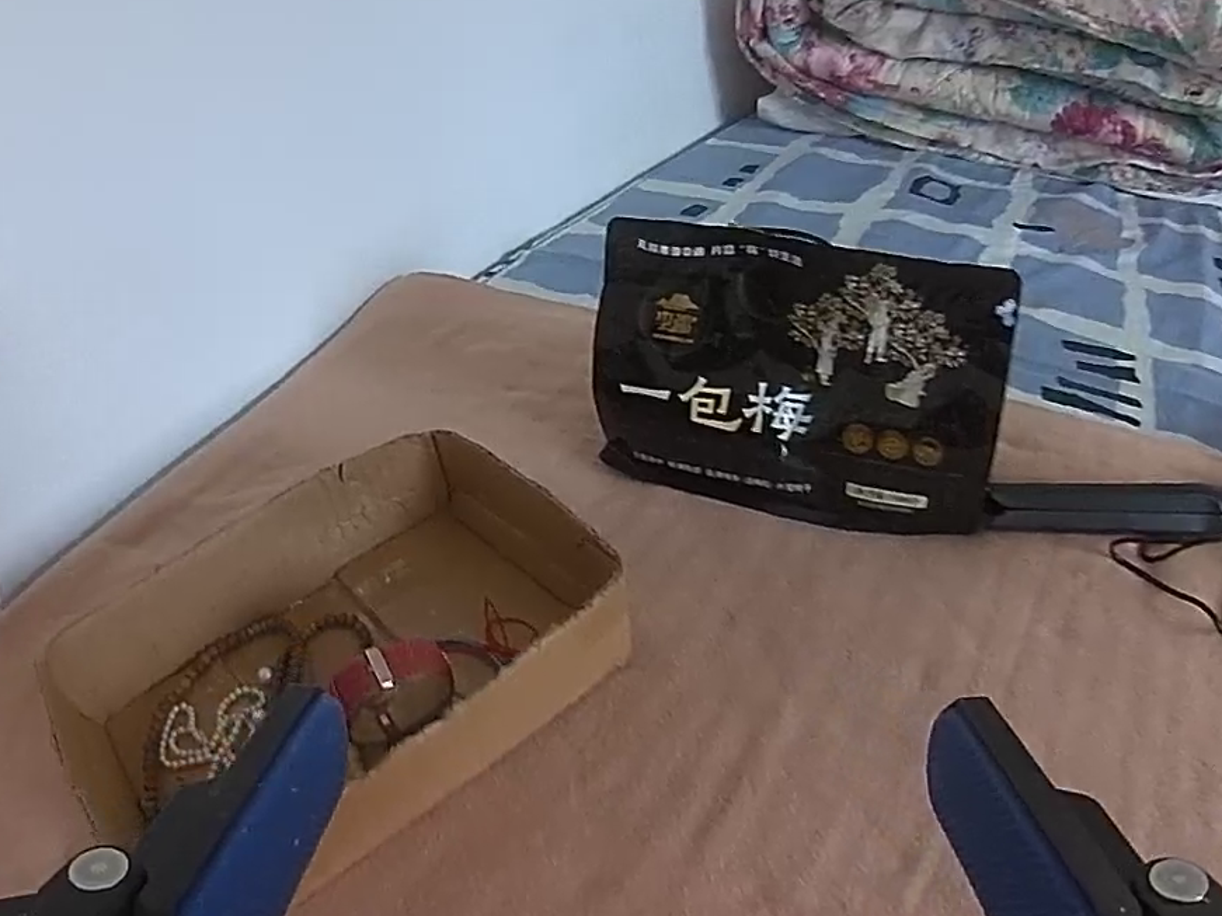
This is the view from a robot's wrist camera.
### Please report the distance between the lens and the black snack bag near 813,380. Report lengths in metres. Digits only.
0.476

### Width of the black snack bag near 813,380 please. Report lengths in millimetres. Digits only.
158

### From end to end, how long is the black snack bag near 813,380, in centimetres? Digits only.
23.2

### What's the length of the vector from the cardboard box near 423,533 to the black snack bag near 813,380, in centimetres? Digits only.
24.0

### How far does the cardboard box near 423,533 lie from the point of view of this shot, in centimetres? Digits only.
49.2

